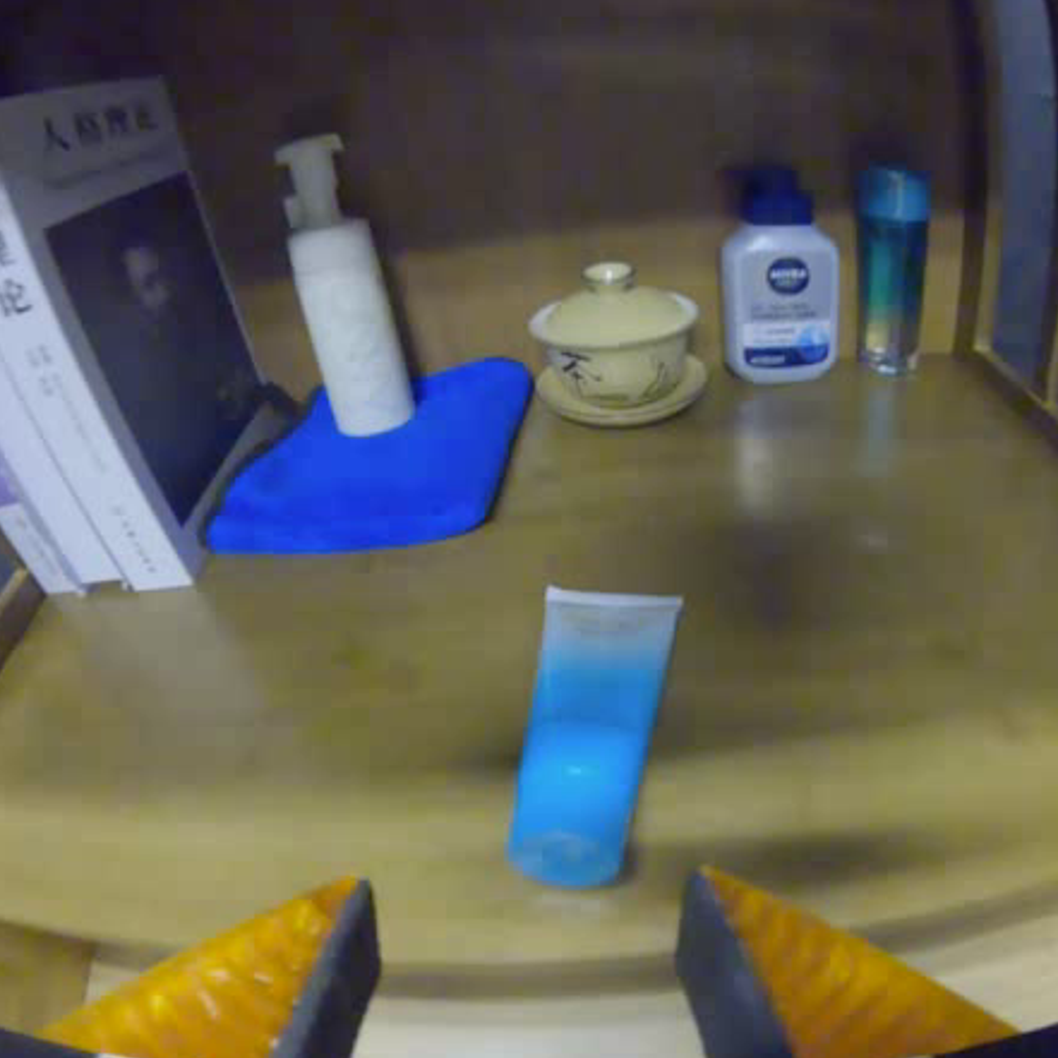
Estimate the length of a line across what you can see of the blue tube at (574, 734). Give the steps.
Actual size ≈ 3.5 cm
Edges: (528, 727), (649, 747)
Size in pixels = sqrt((649 - 528)^2 + (747 - 727)^2) = 123 px
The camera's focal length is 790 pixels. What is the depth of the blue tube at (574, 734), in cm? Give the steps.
Distance from the camera = focal length * actual size / size in pixels = 790 * 3.5 / 123 = 22.5 cm
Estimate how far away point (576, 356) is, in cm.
36.3
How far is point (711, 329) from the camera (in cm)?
41.8
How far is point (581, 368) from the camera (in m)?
0.368
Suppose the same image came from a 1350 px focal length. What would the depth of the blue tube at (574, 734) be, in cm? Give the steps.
Distance from the camera = focal length * actual size / size in pixels = 1350 * 3.5 / 123 = 38.4 cm
